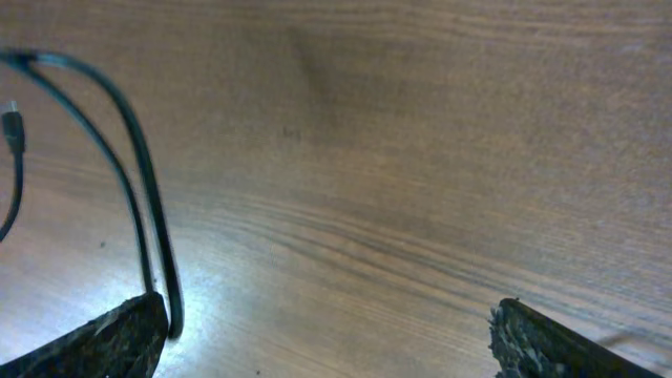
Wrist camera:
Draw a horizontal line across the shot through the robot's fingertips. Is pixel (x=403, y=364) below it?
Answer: Yes
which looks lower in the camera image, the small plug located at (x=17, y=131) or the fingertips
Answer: The fingertips
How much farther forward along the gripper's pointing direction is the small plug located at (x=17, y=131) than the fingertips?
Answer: 27.3 cm
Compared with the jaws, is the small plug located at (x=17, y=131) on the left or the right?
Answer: Left
